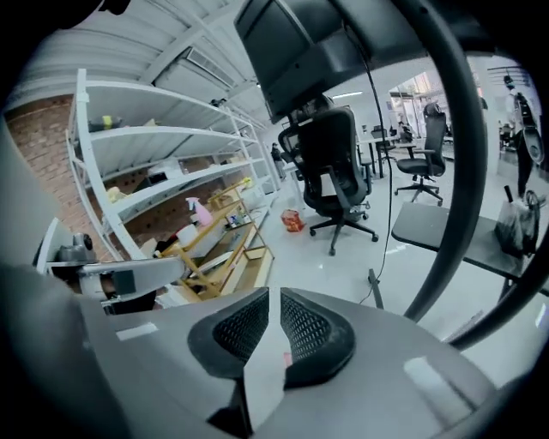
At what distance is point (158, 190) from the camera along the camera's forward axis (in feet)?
1.967

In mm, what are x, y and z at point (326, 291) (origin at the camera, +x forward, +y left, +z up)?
(766, -344, -463)

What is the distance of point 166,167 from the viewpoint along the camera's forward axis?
809 mm

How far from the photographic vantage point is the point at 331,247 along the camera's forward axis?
1.014m

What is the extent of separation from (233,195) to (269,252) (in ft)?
2.655

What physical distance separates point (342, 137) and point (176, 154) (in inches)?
67.65

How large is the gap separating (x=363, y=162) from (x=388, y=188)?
1373mm

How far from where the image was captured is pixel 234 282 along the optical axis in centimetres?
102.8

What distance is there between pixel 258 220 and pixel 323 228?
92.4 centimetres

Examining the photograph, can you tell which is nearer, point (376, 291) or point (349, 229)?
point (376, 291)

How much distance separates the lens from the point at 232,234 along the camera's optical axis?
1.038 meters

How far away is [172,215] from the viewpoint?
121.8cm

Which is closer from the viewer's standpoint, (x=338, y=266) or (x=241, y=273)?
(x=338, y=266)

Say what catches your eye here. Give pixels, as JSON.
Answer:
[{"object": "cable", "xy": [390, 177]}]

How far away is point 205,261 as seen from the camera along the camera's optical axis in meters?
0.786

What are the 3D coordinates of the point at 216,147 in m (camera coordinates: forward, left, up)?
(1.802, 0.922, 1.174)

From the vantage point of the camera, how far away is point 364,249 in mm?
917

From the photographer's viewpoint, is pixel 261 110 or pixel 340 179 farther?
pixel 261 110
